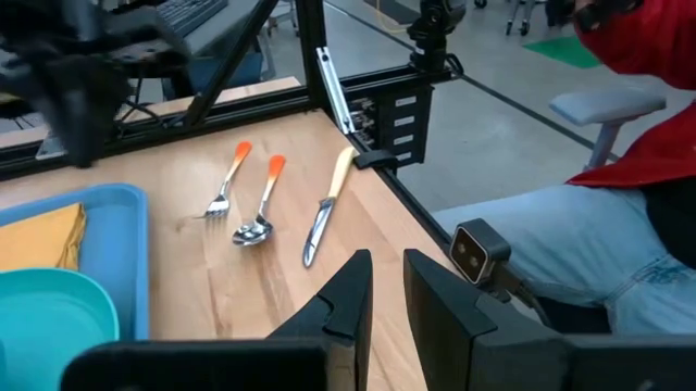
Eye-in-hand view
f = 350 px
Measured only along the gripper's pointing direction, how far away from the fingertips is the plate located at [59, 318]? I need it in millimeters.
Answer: 163 mm
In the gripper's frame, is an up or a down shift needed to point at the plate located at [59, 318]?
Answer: down
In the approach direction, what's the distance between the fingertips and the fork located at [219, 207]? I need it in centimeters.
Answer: 30.3 cm
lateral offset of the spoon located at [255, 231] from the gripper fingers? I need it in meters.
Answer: left: 0.116 m
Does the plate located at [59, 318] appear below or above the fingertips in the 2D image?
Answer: below
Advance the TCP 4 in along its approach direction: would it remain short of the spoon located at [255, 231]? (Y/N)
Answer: Y
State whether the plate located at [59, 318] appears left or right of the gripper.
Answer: left
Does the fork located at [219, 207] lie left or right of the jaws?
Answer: left
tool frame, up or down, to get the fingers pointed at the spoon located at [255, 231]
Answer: down
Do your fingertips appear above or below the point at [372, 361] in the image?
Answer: above
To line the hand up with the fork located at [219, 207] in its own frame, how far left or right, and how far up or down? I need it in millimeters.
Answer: left: 172 mm, then down: 101 mm
